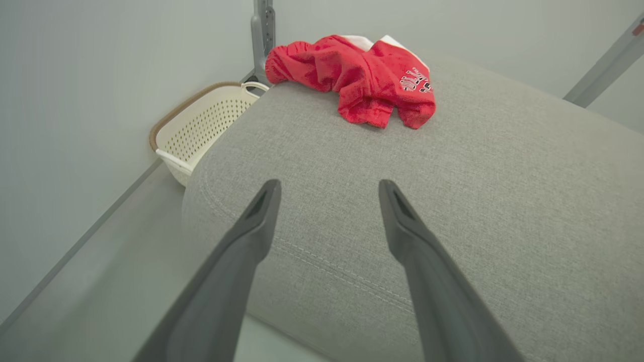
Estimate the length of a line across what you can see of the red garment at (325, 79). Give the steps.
True span ~ 23.2 cm
Edge pixels: (268, 78), (429, 83)
Span in pixels = sqrt((429 - 268)**2 + (83 - 78)**2) = 161 px
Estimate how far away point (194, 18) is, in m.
0.533
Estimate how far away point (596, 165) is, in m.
0.305
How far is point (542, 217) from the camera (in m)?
0.246
